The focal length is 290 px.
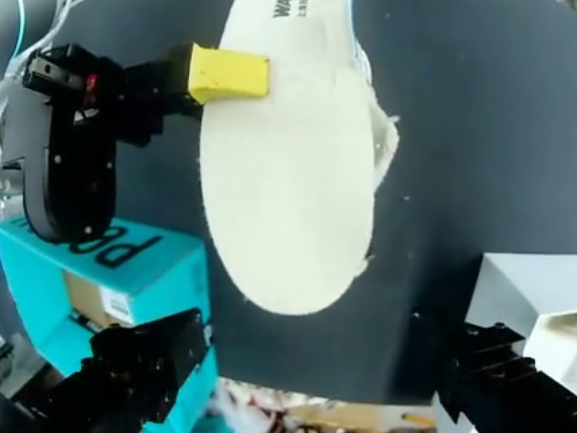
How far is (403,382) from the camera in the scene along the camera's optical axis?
1.236ft

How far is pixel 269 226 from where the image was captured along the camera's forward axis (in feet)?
0.42

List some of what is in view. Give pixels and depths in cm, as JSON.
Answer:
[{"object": "insole", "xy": [289, 141], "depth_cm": 12.9}]

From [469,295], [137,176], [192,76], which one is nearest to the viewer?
[192,76]

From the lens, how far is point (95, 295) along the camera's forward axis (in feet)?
0.83

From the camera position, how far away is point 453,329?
0.08 meters

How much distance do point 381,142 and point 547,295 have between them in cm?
23.0

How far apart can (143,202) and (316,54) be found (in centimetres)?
34.5

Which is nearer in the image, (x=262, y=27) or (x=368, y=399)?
(x=262, y=27)

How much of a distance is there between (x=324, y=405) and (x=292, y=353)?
49.25 inches

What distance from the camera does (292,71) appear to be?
0.421 ft

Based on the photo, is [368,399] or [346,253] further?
[368,399]

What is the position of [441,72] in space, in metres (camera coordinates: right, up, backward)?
(0.165, 0.160, -0.253)

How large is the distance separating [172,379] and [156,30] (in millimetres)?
412

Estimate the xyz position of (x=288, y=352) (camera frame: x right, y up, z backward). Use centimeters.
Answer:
(-0.3, -20.7, -40.1)

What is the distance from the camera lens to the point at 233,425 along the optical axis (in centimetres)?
129.7

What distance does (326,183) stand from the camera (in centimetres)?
12.6

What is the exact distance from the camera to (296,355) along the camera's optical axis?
0.40 meters
